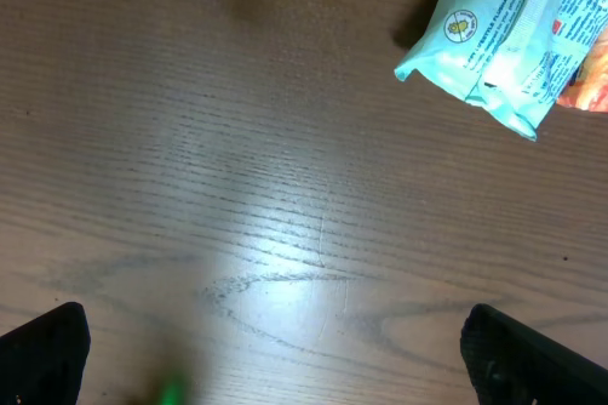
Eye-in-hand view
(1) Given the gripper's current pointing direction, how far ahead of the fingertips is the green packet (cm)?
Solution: 10.6 centimetres.
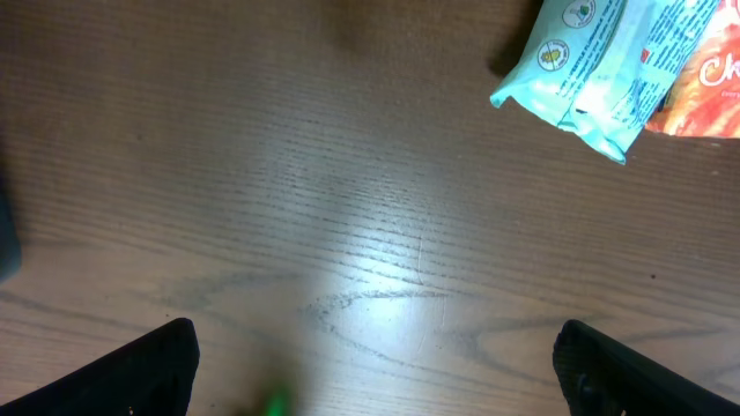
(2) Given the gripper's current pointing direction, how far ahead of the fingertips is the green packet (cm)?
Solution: 10.5 centimetres.
